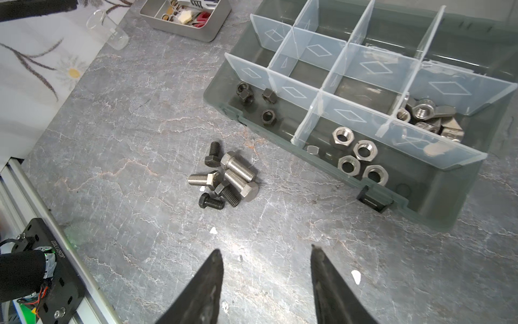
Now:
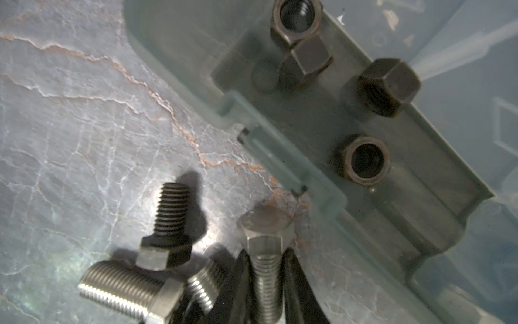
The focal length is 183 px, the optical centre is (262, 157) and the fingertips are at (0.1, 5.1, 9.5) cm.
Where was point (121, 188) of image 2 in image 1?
[199, 152]
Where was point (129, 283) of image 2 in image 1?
[201, 177]
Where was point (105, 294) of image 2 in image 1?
[194, 180]
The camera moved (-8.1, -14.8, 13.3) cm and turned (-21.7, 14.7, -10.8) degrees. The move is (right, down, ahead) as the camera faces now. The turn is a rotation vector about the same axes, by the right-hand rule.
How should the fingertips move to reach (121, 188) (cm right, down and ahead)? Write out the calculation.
In image 1: (199, 152)
Lens distortion: small
Without the rotation = (199, 152) rotated by (21.7, -14.7, 10.8) degrees = (139, 51)
Parallax in y = 51 - 188 = -137 px
Pixels from centre = 51 - 157 = -106 px
Depth = (focal length * move down - pixels from centre * move ahead) / parallax = (183 * (-14.8) - (-106) * 13.3) / (-137) = (-2708.4 - (-1409.8)) / (-137) = -1298.6 / (-137) = 9.5 cm
Right of the camera = (x - centre x) * depth / focal length = (121 - 262) * 9.5 / 183 = -7.3 cm
Down from the camera = (y - centre y) * depth / focal length = (188 - 157) * 9.5 / 183 = 1.6 cm
From the fingertips = (right, down, depth) - fingertips = (-7.3, 1.6, 9.5) - (0.1, 5.1, 9.5) = (-7.4, -3.5, 0.0) cm
Between the fingers? no
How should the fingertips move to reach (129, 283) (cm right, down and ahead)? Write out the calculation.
In image 1: (201, 177)
Lens distortion: small
Without the rotation = (201, 177) rotated by (21.7, -14.7, 10.8) degrees = (142, 85)
Parallax in y = 85 - 283 = -198 px
Pixels from centre = 85 - 157 = -72 px
Depth = (focal length * move down - pixels from centre * move ahead) / parallax = (183 * (-14.8) - (-72) * 13.3) / (-198) = (-2708.4 - (-957.6)) / (-198) = -1750.8 / (-198) = 8.8 cm
Right of the camera ≈ -6.5 cm
Down from the camera ≈ 5.7 cm
From the fingertips = (right, down, depth) - fingertips = (-6.5, 5.7, 8.8) - (0.1, 5.1, 9.5) = (-6.6, 0.6, -0.7) cm
Between the fingers? no
